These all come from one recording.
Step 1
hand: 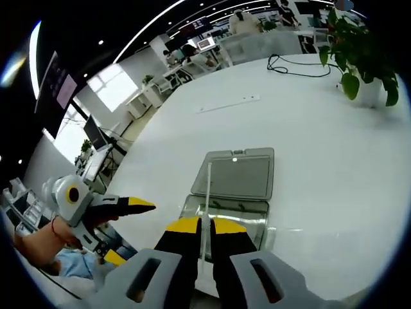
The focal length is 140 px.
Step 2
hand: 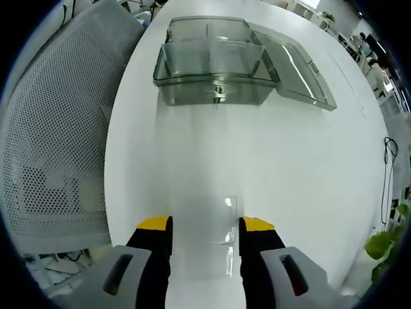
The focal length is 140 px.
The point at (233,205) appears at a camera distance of 121 mm.
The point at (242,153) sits 131 mm from the camera.
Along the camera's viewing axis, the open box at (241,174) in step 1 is 263 mm out.
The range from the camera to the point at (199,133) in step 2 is 134 mm.
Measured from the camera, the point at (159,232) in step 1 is 290 mm away.
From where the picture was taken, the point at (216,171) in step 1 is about 296 mm away.
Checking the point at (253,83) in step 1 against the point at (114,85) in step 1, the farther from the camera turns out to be the point at (114,85) in step 1.
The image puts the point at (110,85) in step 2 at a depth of 151 mm.
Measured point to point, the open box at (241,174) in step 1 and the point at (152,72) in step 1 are 6391 mm apart.
